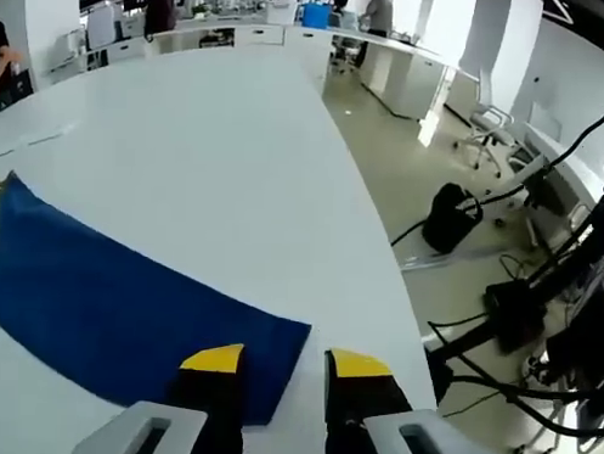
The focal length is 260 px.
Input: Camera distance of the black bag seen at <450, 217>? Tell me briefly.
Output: 43.7 in from the camera.
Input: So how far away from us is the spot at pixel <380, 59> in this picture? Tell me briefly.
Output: Depth: 93.9 in.
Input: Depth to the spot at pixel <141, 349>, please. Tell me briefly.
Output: It's about 4.9 in away.
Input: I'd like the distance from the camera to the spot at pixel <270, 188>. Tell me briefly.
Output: That's 9.6 in.
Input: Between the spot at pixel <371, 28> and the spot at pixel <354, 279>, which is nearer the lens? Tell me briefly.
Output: The spot at pixel <354, 279> is nearer.
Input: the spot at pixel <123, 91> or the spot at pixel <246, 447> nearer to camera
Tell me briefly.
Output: the spot at pixel <246, 447>
